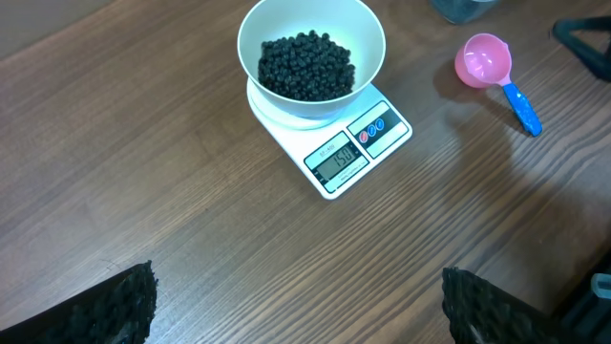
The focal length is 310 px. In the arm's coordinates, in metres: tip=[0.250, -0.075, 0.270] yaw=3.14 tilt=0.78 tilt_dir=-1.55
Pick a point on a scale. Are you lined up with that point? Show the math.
Scale: pixel (336, 146)
Going straight down, the gripper lands at: (309, 279)
Gap right in the picture ≈ 0.034 m
Gap up in the picture ≈ 0.160 m
Picture right, in the arm's axes = (cos(yaw), sin(yaw)) = (cos(3.14), sin(3.14)) = (-1.000, 0.002)
Picture up, in the arm's axes = (-sin(yaw), cos(yaw)) = (-0.002, -1.000)
Move = gap right * picture right + gap up * picture up = 0.034 * (-1.000, 0.002) + 0.160 * (-0.002, -1.000) = (-0.034, -0.160) m
Target = tip + move = (0.250, -0.075) + (-0.034, -0.160) = (0.216, -0.235) m
Distance to move = sqrt((-0.034)^2 + (-0.160)^2) = 0.164 m
Lined up (within 0.02 m)? 0.164 >= 0.02, so no
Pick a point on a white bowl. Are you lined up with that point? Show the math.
White bowl: pixel (279, 18)
Going straight down, the gripper lands at: (309, 279)
Gap right in the picture ≈ -0.039 m
Gap up in the picture ≈ 0.312 m
Picture right, in the arm's axes = (cos(yaw), sin(yaw)) = (cos(3.14), sin(3.14)) = (-1.000, 0.002)
Picture up, in the arm's axes = (-sin(yaw), cos(yaw)) = (-0.002, -1.000)
Move = gap right * picture right + gap up * picture up = -0.039 * (-1.000, 0.002) + 0.312 * (-0.002, -1.000) = (0.038, -0.312) m
Target = tip + move = (0.250, -0.075) + (0.038, -0.312) = (0.288, -0.387) m
Distance to move = sqrt(0.038^2 + (-0.312)^2) = 0.314 m
Lined up (within 0.02 m)? 0.314 >= 0.02, so no
